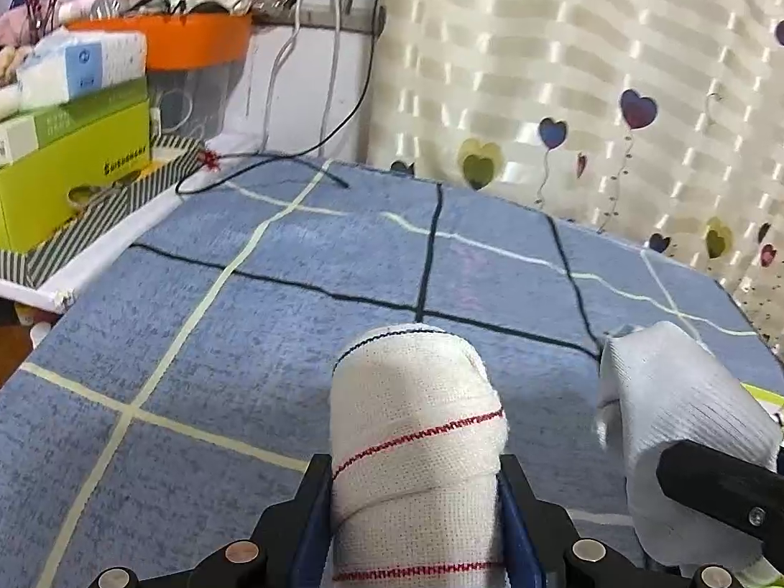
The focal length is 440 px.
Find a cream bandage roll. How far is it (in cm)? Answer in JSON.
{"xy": [418, 422], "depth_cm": 10.3}
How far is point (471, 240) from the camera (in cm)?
48.2
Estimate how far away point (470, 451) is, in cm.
10.1
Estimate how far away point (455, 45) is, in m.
0.497
